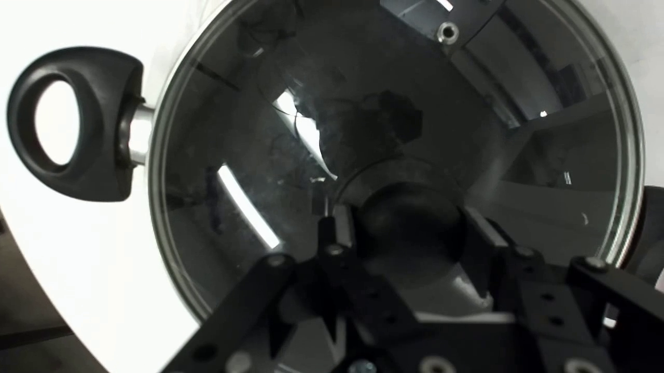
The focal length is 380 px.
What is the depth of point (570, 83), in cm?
19.9
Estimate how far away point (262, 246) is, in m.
0.219
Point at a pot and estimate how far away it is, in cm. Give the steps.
Position in the image: (439, 105)
Endpoints: (24, 163), (643, 153)
Span in pixels = √((643 - 24)² + (163 - 153)²) = 619 px
Real span ≈ 32.4 cm
Depth = focal length · real span / span in pixels = 380 · 32.4 / 619 = 19.9 cm
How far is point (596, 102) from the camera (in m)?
0.200
